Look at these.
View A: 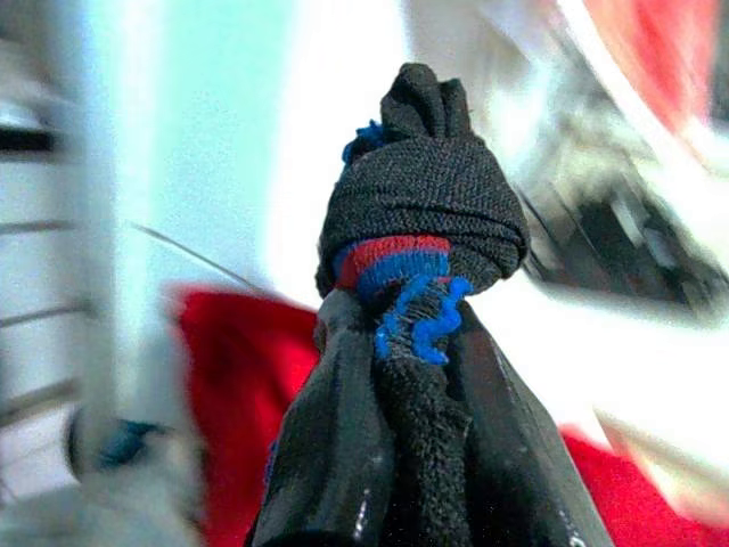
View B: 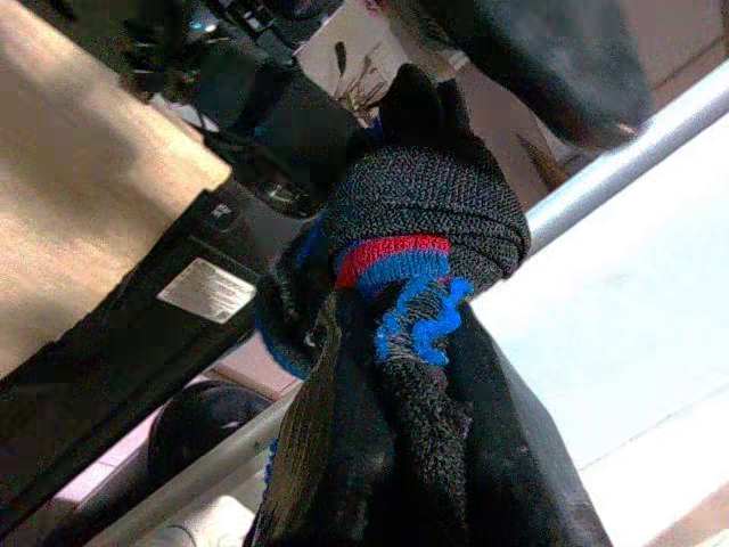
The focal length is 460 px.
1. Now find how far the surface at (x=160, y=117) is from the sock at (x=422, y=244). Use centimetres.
~24.1 cm
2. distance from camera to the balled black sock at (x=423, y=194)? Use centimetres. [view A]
Close to 8.4 cm.
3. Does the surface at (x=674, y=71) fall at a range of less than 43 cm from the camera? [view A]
Yes.
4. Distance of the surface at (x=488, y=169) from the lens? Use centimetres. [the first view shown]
Estimated at 9.2 cm.
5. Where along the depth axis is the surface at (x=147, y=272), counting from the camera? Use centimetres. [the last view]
Estimated at 31.3 cm.
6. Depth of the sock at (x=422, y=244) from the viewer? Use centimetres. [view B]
Estimated at 7.9 cm.
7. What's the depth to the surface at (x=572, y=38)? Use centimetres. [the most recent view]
Roughly 6.4 cm.
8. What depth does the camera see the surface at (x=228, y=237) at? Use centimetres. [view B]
Roughly 32.7 cm from the viewpoint.
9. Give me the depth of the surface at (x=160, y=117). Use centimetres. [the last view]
The depth is 26.6 cm.
